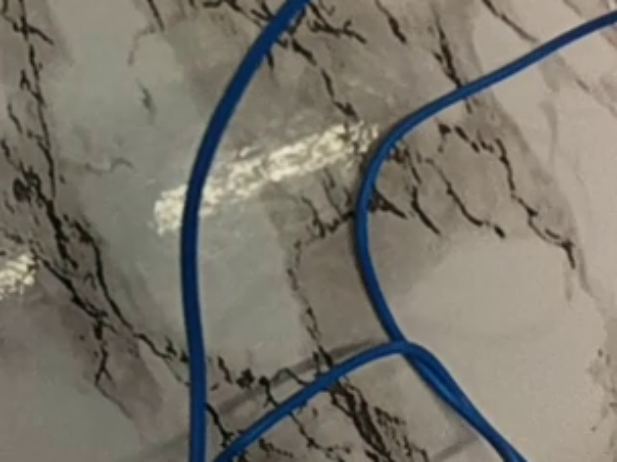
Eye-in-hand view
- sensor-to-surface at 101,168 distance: 4.0 inches
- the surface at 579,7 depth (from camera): 5.1 inches
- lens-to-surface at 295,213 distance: 4.4 inches
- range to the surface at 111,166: 4.0 inches
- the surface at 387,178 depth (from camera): 4.5 inches
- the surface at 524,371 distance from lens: 4.8 inches
